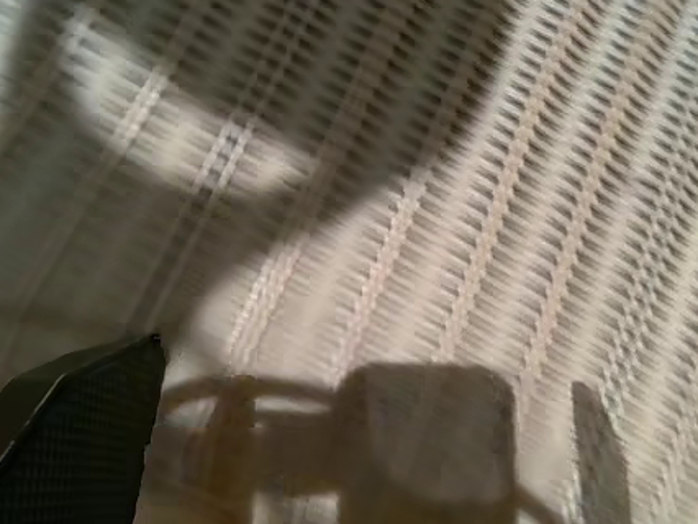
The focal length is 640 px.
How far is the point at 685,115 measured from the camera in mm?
205

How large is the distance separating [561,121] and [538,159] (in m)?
0.016

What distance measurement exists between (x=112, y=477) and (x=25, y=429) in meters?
0.020

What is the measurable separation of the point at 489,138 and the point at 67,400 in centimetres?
14.6

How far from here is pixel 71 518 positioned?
0.077m

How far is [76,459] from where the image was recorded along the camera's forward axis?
8.0 cm

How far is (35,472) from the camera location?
71 mm

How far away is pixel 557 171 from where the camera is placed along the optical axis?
0.634 ft

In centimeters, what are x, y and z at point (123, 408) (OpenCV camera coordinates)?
(-3.2, 2.1, 9.3)

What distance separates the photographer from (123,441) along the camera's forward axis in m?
0.092

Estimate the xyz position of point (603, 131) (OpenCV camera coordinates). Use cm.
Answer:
(8.0, -4.1, 19.9)

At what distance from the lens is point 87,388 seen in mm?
84

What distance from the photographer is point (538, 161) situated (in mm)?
193

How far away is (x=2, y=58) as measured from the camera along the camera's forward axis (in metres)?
0.177

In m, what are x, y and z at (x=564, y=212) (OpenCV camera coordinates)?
(0.065, -0.015, 0.191)

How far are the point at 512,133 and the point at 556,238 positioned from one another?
0.034 metres
